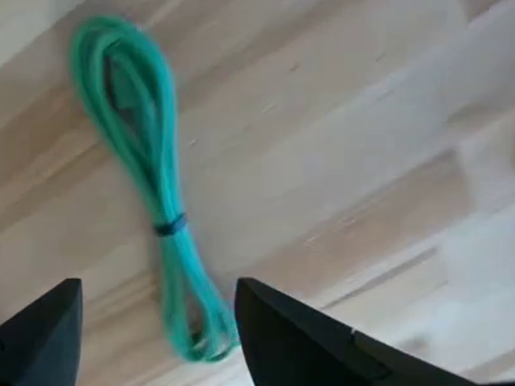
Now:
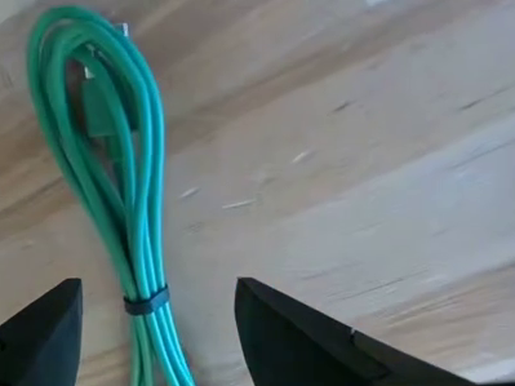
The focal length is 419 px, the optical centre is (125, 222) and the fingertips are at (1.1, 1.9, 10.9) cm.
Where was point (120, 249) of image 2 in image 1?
[149, 190]
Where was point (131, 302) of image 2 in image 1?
[159, 228]
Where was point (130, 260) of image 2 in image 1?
[158, 196]
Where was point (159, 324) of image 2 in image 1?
[182, 242]
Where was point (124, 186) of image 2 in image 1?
[149, 145]
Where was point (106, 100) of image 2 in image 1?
[132, 81]
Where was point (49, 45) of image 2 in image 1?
[89, 47]
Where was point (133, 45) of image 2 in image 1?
[152, 35]
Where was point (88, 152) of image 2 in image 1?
[122, 123]
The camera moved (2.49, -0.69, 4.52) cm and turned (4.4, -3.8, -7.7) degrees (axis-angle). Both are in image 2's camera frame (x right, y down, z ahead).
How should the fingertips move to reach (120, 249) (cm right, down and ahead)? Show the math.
Same point in image 1: (149, 190)
Lens distortion: small
Corrected for the turn = (149, 190) rotated by (-4.4, 3.8, 7.7) degrees = (179, 227)
Parallax in x = 179 - 120 = 59 px
Pixels from centre = 179 - 125 = 54 px
Depth = (focal length * move right - pixels from centre * move ahead) / parallax = (419 * 2.49 - 54 * 4.52) / 59 = (1043.31 - 244.08) / 59 = 799.23 / 59 = 13.5 cm
Right of the camera = (x - centre x) * depth / focal length = (120 - 125) * 13.5 / 419 = -0.2 cm
Down from the camera = (y - centre y) * depth / focal length = (249 - 222) * 13.5 / 419 = 0.9 cm
Offset = (right, down, depth) - fingertips = (-0.2, 0.9, 13.5) - (1.1, 1.9, 10.9) = (-1.3, -1.0, 2.6) cm
Would the fingertips close on that exact spot? no
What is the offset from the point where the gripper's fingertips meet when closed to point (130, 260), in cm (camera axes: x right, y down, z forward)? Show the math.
Same point in image 1: (158, 196)
Lens distortion: small
Corrected for the turn = (158, 196) rotated by (-4.4, 3.8, 7.7) degrees = (187, 235)
Parallax in x = 187 - 130 = 57 px
Pixels from centre = 187 - 125 = 62 px
Depth = (focal length * move right - pixels from centre * move ahead) / parallax = (419 * 2.49 - 62 * 4.52) / 57 = (1043.31 - 280.24) / 57 = 763.07 / 57 = 13.4 cm
Right of the camera = (x - centre x) * depth / focal length = (130 - 125) * 13.4 / 419 = 0.2 cm
Down from the camera = (y - centre y) * depth / focal length = (260 - 222) * 13.4 / 419 = 1.2 cm
Offset = (right, down, depth) - fingertips = (0.2, 1.2, 13.4) - (1.1, 1.9, 10.9) = (-0.9, -0.7, 2.5) cm
Would the fingertips close on that exact spot? no
